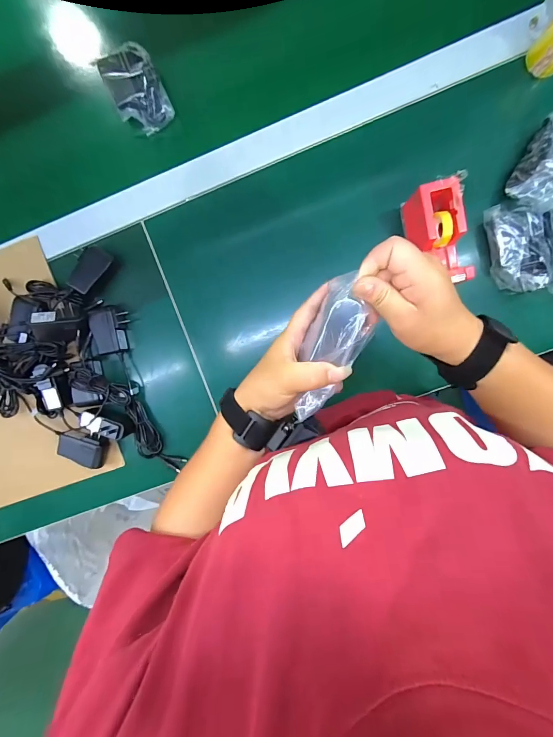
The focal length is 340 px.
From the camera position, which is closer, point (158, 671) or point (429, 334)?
point (158, 671)

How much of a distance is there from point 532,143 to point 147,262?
1.859 feet

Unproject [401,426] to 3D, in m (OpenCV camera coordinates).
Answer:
(0.096, 0.044, 0.262)

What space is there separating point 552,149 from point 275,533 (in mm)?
582

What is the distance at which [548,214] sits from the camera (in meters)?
0.454

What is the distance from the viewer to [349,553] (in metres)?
0.189

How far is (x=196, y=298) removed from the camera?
548mm

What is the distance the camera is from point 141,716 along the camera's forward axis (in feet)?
0.514

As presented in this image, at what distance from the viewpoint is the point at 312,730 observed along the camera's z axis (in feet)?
0.443

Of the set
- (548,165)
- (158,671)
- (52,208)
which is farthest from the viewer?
(52,208)

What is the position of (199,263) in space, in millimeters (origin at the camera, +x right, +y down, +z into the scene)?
(-124, -168, 550)

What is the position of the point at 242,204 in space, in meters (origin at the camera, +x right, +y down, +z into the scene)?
(-0.055, -0.269, 0.563)

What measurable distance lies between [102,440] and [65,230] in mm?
328

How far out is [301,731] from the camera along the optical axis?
0.443ft

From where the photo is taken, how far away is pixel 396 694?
0.454ft

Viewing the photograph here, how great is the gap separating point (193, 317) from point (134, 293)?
10.0 cm

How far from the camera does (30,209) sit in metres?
0.768

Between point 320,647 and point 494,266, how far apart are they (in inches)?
20.23

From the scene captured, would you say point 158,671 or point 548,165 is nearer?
point 158,671

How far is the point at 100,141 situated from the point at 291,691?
42.81 inches

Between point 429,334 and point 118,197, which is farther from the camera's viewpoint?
point 118,197

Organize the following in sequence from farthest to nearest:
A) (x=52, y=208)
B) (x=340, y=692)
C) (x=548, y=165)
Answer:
(x=52, y=208)
(x=548, y=165)
(x=340, y=692)

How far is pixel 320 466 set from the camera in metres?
0.237
